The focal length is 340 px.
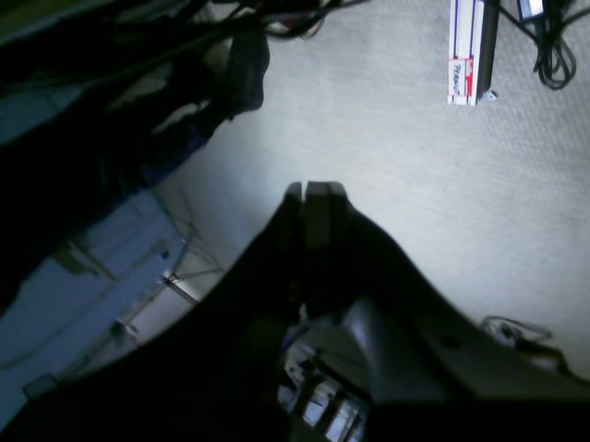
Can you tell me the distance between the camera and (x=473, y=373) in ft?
0.164

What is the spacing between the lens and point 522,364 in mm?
52

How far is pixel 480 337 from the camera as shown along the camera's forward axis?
57mm

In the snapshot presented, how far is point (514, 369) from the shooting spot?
50 mm

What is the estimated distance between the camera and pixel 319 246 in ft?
0.289

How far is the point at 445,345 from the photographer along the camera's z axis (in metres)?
0.056
